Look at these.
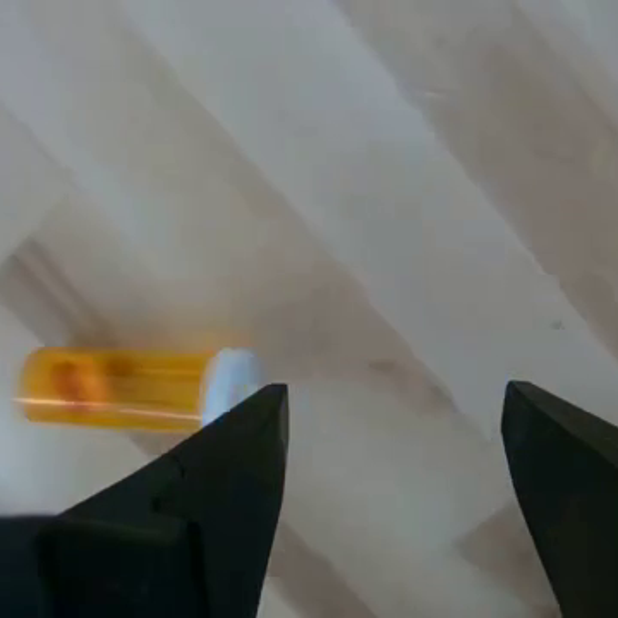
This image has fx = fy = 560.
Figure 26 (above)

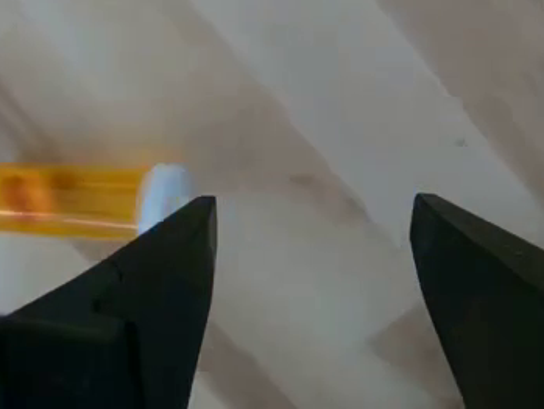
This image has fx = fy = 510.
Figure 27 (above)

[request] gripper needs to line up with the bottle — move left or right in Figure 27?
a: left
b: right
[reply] a: left
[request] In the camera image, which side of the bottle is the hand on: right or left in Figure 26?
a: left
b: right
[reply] b: right
